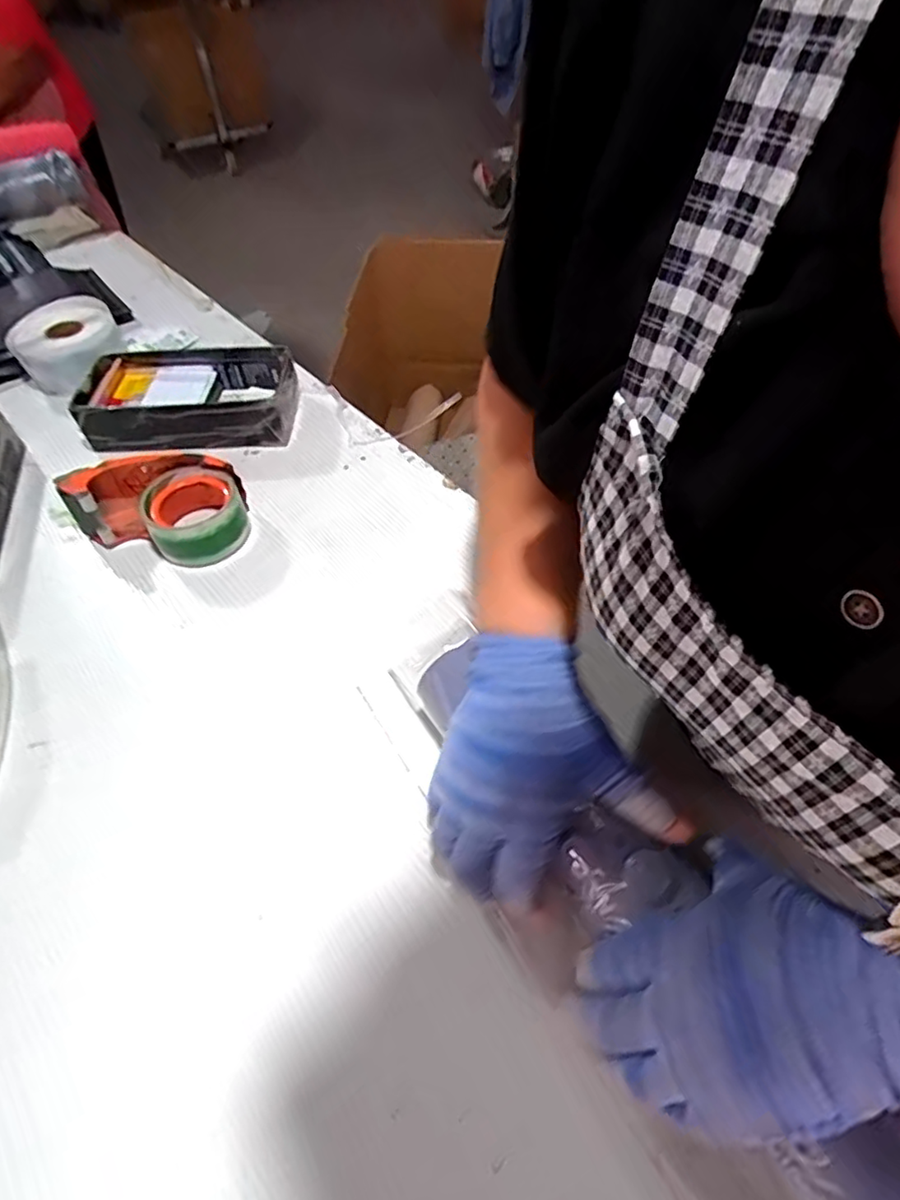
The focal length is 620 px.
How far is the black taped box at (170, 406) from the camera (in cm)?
67.0
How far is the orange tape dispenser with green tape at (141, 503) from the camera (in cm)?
56.4
